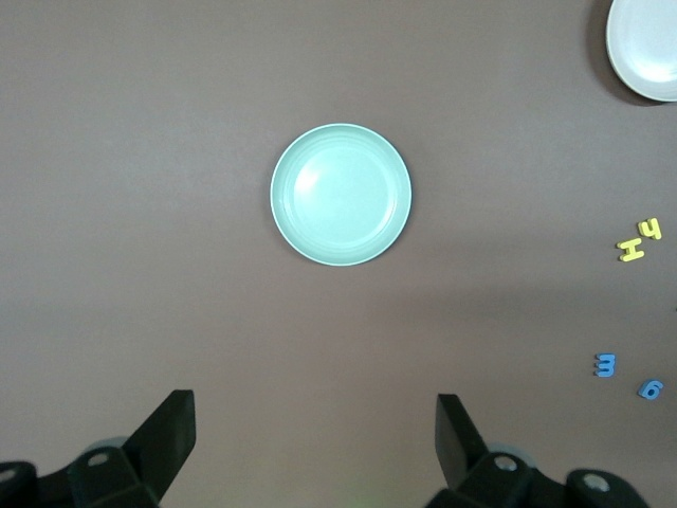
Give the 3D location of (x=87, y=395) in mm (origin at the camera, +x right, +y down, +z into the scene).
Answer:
(-410, 220, 654)

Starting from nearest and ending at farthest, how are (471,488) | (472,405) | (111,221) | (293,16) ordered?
1. (471,488)
2. (293,16)
3. (111,221)
4. (472,405)

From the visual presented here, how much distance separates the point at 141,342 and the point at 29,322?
176mm

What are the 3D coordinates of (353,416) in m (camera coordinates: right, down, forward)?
(0.019, 0.255, 0.661)

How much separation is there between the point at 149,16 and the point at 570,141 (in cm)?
62.7

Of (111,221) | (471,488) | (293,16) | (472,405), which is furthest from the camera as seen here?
(472,405)

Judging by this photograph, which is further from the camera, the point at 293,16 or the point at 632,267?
the point at 632,267

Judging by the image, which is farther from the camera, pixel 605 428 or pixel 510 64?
pixel 605 428

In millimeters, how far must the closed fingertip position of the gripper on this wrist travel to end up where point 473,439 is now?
68

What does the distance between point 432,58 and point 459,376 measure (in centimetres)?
47.9

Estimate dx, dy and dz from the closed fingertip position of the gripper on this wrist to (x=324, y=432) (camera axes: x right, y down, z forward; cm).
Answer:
(-1.8, 22.1, 50.1)

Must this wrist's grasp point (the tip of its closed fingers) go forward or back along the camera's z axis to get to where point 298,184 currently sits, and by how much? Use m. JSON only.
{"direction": "forward", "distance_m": 0.433}

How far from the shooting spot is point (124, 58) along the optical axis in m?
0.576

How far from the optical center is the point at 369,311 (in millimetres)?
634

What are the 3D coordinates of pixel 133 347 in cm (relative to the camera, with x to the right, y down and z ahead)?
(-32.7, 14.0, 64.2)

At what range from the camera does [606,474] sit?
0.098m

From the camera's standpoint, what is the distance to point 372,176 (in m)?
0.596

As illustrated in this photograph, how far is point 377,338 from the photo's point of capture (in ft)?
2.100

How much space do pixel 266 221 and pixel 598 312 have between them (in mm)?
533

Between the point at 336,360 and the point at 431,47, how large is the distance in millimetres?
483

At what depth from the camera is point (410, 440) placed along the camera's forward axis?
26.31 inches

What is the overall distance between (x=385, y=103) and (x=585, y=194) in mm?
327

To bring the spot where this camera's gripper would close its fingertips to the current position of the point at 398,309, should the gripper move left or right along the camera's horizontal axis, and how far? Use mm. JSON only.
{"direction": "right", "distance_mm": 97}

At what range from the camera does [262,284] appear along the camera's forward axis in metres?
0.626

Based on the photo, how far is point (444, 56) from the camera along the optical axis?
577mm

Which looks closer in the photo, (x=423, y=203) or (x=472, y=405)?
(x=423, y=203)

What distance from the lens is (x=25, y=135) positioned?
0.592 meters
